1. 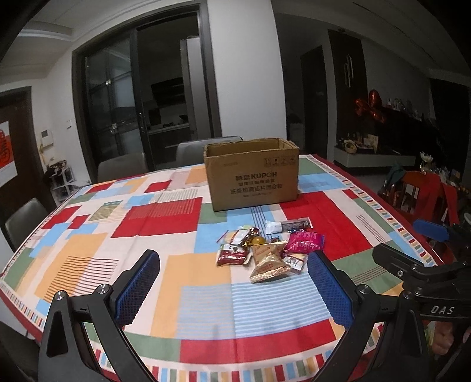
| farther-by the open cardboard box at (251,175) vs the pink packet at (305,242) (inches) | 5.0 |
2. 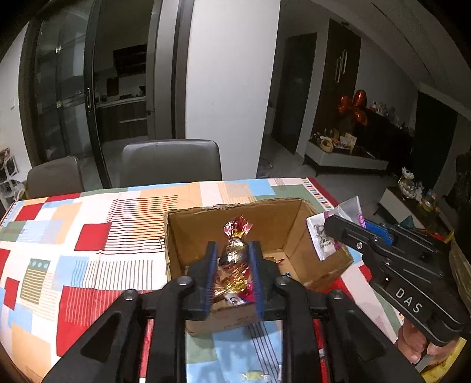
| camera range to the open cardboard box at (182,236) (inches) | 10.8 |
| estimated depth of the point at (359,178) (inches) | 98.3 |
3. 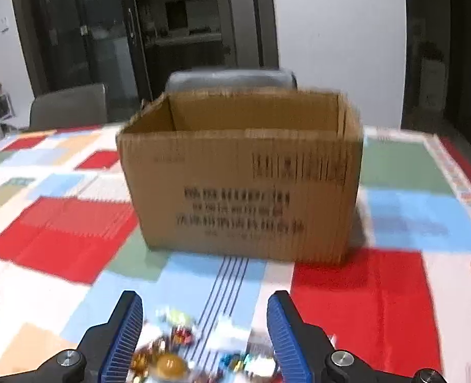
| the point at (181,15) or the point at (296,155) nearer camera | point at (296,155) |
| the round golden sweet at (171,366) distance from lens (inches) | 8.8 |
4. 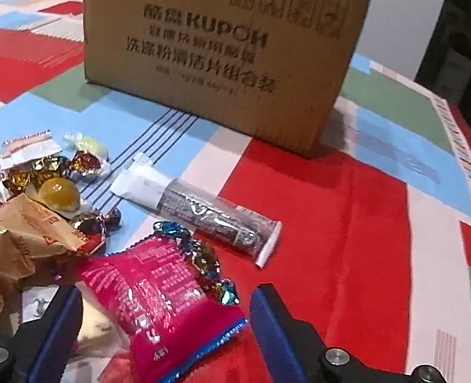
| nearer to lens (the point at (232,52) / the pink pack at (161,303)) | pink pack at (161,303) |
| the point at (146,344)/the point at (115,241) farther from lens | point at (115,241) |
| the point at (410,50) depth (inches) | 47.0 |
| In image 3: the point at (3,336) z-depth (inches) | 10.0 |
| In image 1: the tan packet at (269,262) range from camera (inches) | 10.7 |
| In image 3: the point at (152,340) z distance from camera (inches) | 9.4 |
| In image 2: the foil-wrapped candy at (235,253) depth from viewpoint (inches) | 4.5 |
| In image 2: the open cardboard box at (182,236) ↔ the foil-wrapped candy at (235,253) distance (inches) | 7.1 |
